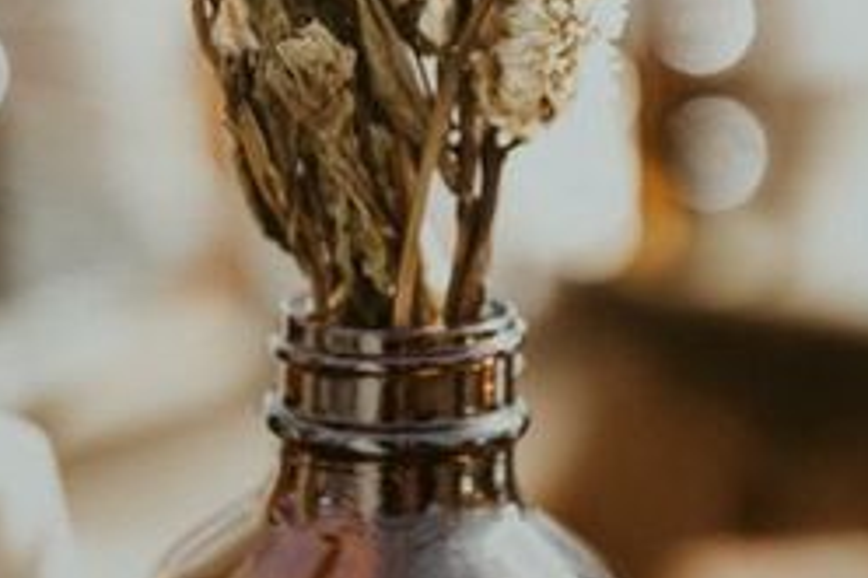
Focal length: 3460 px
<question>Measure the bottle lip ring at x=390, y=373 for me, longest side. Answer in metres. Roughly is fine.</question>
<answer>Around 0.03 m long.</answer>
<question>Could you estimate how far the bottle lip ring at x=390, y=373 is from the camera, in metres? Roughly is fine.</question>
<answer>Estimated at 0.38 m.</answer>
